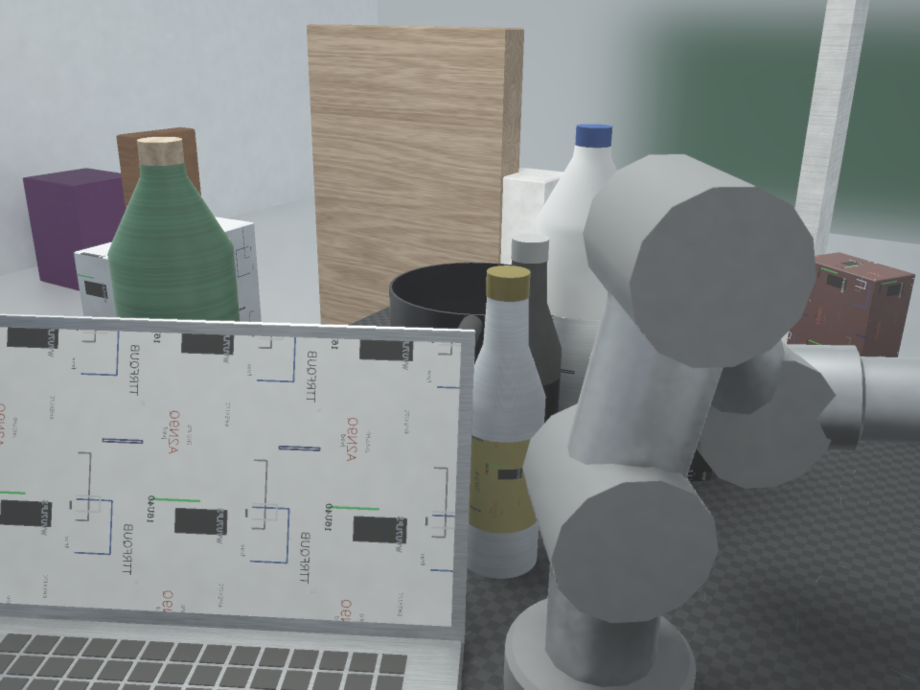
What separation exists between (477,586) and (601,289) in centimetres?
26.2

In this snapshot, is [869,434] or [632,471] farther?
[869,434]

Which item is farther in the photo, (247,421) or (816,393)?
(247,421)

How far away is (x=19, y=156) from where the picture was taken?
12.463ft

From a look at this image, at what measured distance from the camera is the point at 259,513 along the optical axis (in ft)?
1.846

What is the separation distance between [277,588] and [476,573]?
157 mm

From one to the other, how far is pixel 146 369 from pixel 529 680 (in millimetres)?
317

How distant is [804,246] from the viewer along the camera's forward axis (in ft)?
1.265

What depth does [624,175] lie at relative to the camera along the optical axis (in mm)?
447

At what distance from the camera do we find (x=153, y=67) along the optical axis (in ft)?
14.209

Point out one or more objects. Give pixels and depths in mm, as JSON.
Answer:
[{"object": "bottle", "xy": [504, 432], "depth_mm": 593}]

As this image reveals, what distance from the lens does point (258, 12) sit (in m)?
4.883

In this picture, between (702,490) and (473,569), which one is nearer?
(473,569)

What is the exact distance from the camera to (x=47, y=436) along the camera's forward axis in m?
0.571

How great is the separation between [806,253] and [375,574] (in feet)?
1.100

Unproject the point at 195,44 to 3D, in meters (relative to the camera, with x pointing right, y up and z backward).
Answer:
(-1.418, 1.607, -4.531)

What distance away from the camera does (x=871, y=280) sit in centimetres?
81.9

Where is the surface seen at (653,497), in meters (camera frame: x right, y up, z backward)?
(0.097, -0.077, -0.427)
